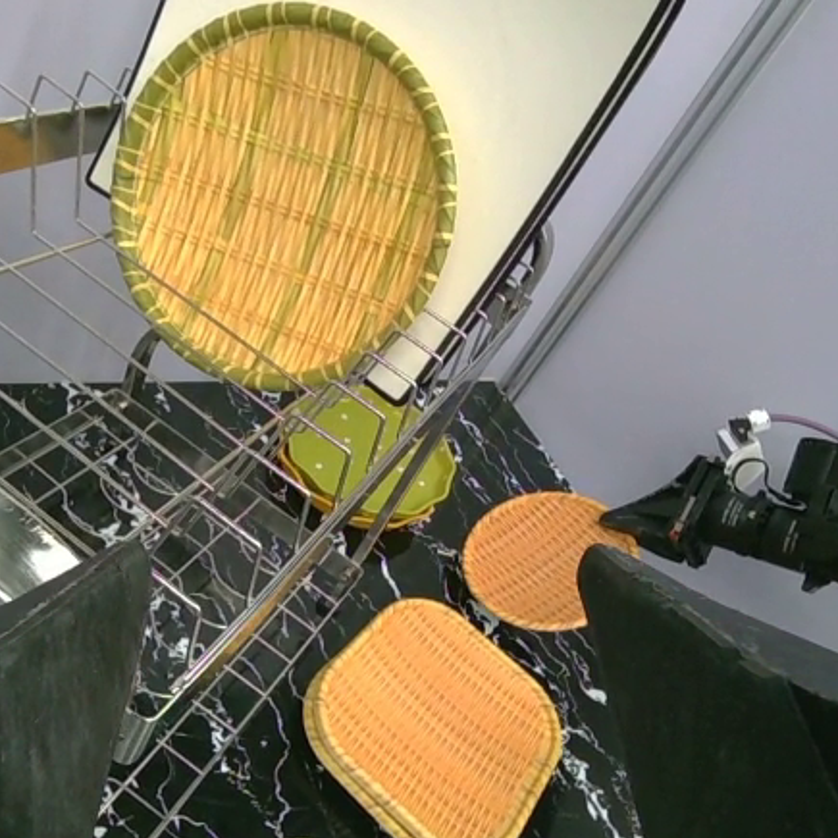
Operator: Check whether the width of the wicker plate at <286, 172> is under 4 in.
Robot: No.
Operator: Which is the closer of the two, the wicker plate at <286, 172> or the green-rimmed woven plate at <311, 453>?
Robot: The wicker plate is closest.
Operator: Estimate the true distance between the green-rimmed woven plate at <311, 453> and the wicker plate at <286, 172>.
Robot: 45.9 cm
